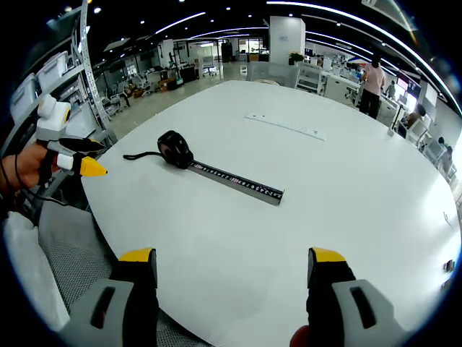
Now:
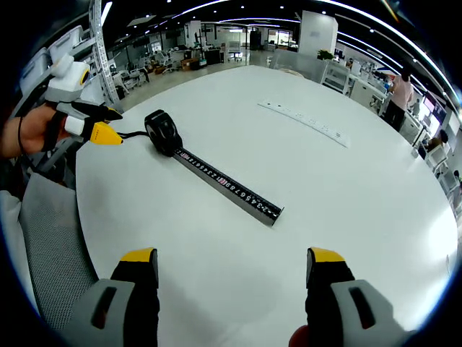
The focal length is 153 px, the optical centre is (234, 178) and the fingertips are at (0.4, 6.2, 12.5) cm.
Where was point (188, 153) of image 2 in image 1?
[200, 164]
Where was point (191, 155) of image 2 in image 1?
[204, 165]
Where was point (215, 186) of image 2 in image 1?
[230, 185]
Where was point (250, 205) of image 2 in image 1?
[260, 193]
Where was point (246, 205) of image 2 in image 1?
[257, 194]
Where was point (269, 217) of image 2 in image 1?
[276, 198]
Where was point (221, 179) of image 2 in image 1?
[233, 179]
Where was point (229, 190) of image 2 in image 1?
[242, 185]
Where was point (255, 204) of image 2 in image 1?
[263, 192]
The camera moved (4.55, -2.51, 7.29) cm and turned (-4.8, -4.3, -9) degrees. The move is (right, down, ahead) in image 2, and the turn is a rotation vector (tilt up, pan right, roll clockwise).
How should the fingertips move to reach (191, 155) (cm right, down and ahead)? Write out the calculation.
In image 1: (204, 165)
Lens distortion: small
Without the rotation = (204, 165) rotated by (4.8, 4.3, 9) degrees = (219, 149)
Disparity in x = 219 - 191 = 28 px
Pixels from centre = 219 - 234 = -15 px
Depth = (focal length * move right - pixels from centre * move ahead) / disparity = (153 * 4.55 - (-15) * 7.29) / 28 = (696.15 - (-109.35)) / 28 = 805.5 / 28 = 28.8 cm
Right of the camera = (x - centre x) * depth / focal length = (191 - 234) * 28.8 / 153 = -8.1 cm
Down from the camera = (y - centre y) * depth / focal length = (155 - 178) * 28.8 / 153 = -4.3 cm
From the fingertips = (right, down, depth) - fingertips = (-8.1, -4.3, 28.8) - (0.4, 6.2, 12.5) = (-8.5, -10.5, 16.3) cm
Between the fingers? no
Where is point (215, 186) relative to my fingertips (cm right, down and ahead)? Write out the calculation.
In image 1: (230, 185)
Lens distortion: small
Without the rotation = (230, 185) rotated by (4.8, 4.3, 9) degrees = (241, 172)
Disparity in x = 241 - 215 = 26 px
Pixels from centre = 241 - 234 = 7 px
Depth = (focal length * move right - pixels from centre * move ahead) / disparity = (153 * 4.55 - 7 * 7.29) / 26 = (696.15 - 51.03) / 26 = 645.12 / 26 = 24.8 cm
Right of the camera = (x - centre x) * depth / focal length = (215 - 234) * 24.8 / 153 = -3.1 cm
Down from the camera = (y - centre y) * depth / focal length = (186 - 178) * 24.8 / 153 = 1.3 cm
From the fingertips = (right, down, depth) - fingertips = (-3.1, 1.3, 24.8) - (0.4, 6.2, 12.5) = (-3.5, -4.9, 12.3) cm
Between the fingers? no
